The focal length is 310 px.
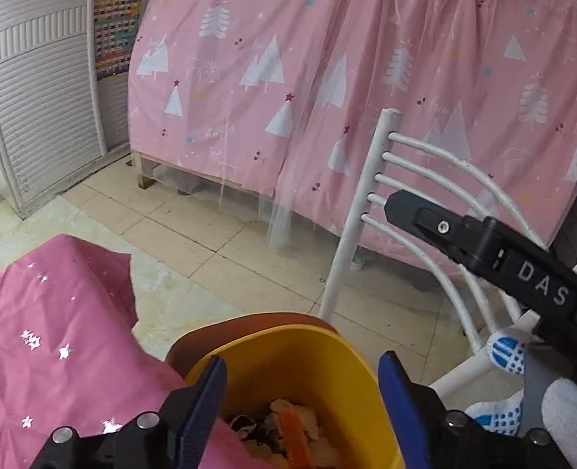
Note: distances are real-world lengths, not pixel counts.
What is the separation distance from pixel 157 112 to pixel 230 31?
543 millimetres

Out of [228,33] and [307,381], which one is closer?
[307,381]

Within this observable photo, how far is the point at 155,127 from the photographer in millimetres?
1393

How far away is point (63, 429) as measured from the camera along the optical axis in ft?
0.184

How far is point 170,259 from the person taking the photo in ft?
4.244

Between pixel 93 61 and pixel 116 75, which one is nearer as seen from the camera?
pixel 93 61

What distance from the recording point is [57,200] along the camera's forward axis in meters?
1.592

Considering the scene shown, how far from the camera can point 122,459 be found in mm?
50

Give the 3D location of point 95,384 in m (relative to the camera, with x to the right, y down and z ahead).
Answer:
(-0.134, 0.095, 0.160)

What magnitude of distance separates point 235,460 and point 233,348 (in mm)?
175

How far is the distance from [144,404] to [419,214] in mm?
192

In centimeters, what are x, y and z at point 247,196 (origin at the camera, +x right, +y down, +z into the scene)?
(-18.4, -17.5, 138.6)

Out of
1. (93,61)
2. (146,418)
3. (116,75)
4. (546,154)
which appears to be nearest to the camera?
(146,418)

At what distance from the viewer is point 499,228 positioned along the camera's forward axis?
84mm

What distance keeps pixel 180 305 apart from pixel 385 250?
0.813 metres

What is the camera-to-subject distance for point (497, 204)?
889mm

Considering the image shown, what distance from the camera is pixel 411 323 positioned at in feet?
3.772

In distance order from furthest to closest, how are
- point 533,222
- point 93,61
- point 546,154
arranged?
point 93,61, point 533,222, point 546,154

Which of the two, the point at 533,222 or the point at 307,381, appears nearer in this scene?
the point at 307,381

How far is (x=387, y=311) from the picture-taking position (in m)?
1.185

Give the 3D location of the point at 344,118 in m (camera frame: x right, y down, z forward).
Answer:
(0.190, -0.414, 1.014)

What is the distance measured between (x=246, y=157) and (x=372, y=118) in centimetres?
53.0

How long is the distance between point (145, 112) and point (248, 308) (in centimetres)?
112.4
